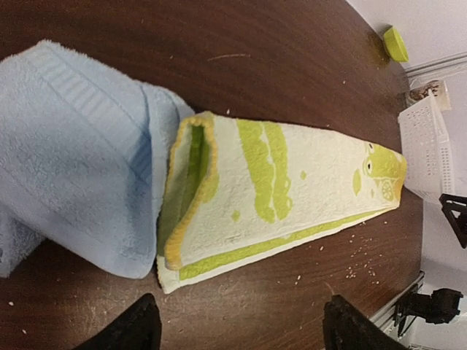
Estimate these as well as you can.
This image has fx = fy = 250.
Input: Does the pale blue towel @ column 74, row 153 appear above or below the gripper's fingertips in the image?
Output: above
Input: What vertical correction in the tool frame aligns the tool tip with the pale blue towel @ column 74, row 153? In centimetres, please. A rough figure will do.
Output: up by 6 cm
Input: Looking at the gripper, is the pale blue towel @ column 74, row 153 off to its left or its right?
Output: left
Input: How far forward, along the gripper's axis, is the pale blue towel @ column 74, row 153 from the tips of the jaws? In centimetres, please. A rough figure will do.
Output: 4 cm
